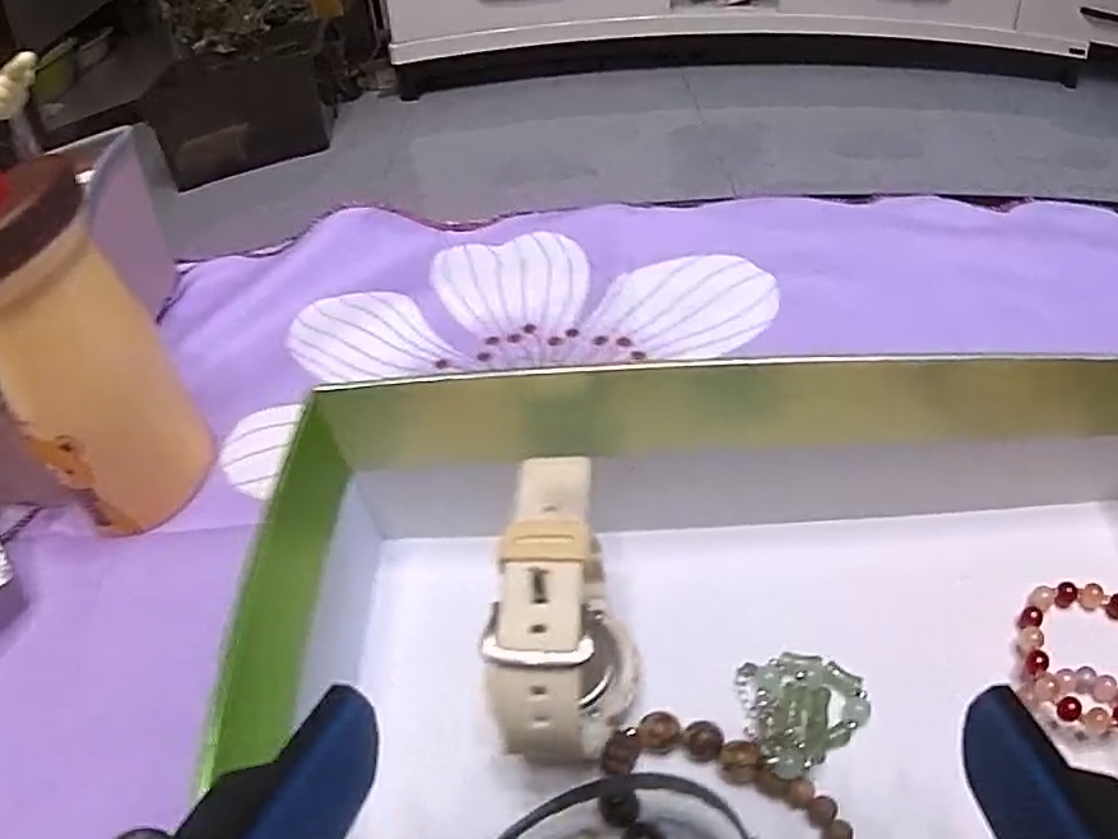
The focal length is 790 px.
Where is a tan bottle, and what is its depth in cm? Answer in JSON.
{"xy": [89, 381], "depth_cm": 21.5}
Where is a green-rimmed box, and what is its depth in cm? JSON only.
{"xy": [868, 514], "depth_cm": 25.6}
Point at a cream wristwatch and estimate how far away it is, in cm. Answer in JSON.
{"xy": [556, 653], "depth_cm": 17.0}
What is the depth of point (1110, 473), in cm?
24.8
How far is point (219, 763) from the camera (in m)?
0.14
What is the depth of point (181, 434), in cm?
26.2
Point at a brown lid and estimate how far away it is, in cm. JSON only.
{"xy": [26, 216], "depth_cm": 16.9}
